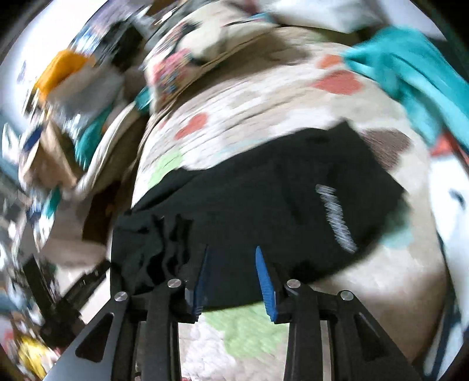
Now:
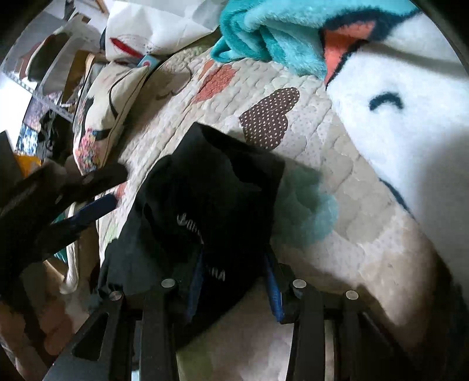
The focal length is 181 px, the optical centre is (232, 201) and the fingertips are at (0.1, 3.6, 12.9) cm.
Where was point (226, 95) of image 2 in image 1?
[352, 103]
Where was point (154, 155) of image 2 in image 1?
[258, 109]
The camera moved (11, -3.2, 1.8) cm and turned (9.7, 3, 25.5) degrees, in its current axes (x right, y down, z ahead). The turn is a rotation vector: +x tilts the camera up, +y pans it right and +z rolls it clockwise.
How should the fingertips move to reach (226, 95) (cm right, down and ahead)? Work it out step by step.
In image 1: (352, 103)
Lens distortion: too large to triangulate
Depth ≈ 22.8 cm
Right of the camera ≈ -0.8 cm
Down from the camera ≈ -15.2 cm
Offset = (right, down, depth) - fingertips = (-0.8, -15.2, 22.8) - (0.1, 3.6, 12.9) = (-0.9, -18.8, 9.9) cm
Would closing now pinch that exact spot? no
